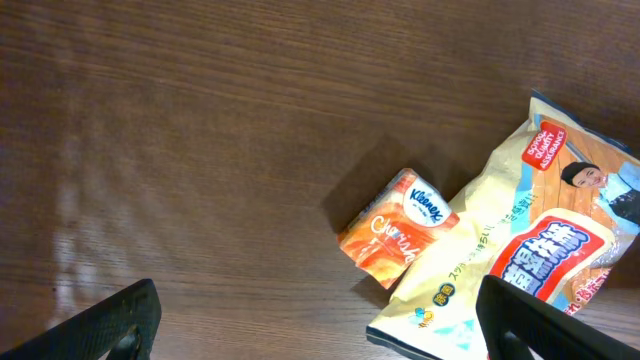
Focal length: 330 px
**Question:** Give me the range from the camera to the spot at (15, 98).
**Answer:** 22.6 cm from the camera.

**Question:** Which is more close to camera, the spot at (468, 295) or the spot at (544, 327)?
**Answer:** The spot at (544, 327) is closer to the camera.

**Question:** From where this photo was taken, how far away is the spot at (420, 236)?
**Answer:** About 22.7 cm.

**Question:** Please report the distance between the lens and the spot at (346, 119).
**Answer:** 24.0 cm.

